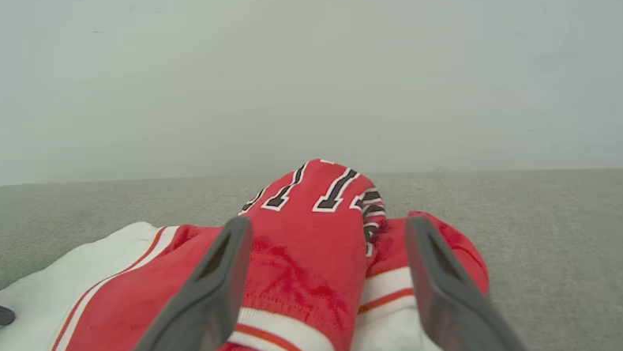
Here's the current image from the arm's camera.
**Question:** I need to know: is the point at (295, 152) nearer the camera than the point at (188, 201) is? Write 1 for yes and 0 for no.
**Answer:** 0

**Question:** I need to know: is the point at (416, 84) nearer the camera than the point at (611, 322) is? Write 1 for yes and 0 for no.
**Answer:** 0

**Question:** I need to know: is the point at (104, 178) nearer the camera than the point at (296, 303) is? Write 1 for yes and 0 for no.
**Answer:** 0

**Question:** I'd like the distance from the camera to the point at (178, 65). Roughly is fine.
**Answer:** Approximately 59 cm.

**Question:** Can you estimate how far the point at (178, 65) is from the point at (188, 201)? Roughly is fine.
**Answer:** approx 29 cm

